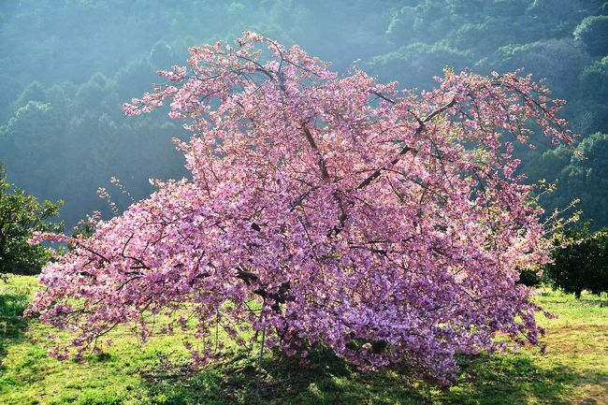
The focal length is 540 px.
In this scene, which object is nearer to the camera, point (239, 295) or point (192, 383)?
point (239, 295)

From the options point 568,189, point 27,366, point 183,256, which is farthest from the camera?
point 568,189

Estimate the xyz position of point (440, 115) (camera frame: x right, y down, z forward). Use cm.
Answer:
(270, -173, 1067)

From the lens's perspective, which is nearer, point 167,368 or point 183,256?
point 183,256

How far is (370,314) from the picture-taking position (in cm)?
805

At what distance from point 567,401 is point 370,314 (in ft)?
13.3

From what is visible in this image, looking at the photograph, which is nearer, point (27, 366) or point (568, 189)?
point (27, 366)

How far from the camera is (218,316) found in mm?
9211

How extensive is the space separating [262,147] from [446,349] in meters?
4.88

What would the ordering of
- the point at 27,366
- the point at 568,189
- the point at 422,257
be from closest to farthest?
the point at 422,257
the point at 27,366
the point at 568,189

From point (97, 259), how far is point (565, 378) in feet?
29.7

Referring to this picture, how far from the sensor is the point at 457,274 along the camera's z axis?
34.4ft

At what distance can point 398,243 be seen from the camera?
9.70m

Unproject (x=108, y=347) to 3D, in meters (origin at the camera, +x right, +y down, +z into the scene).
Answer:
(-4.88, 3.63, 13.44)

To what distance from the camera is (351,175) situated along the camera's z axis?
10211mm

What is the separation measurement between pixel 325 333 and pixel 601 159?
79.5 m

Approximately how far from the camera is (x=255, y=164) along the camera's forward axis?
1006cm

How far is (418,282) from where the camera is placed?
9.38m

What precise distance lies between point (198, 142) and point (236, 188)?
2503 mm

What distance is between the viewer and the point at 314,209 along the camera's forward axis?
962 cm

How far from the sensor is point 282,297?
9.39m

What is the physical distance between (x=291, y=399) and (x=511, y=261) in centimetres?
536

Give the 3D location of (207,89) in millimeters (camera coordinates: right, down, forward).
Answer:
(-1926, -2252, 10688)
